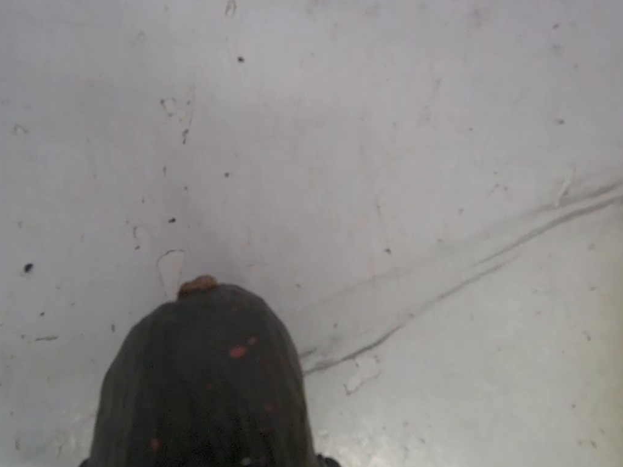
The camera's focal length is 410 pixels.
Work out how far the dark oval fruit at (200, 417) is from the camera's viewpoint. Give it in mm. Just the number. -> 63
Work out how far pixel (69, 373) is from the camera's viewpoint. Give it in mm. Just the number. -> 94
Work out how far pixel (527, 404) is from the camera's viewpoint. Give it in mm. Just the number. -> 121
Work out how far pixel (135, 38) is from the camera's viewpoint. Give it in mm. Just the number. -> 93
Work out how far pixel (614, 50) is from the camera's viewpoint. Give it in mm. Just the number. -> 118
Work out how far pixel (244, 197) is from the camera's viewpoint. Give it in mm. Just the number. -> 101
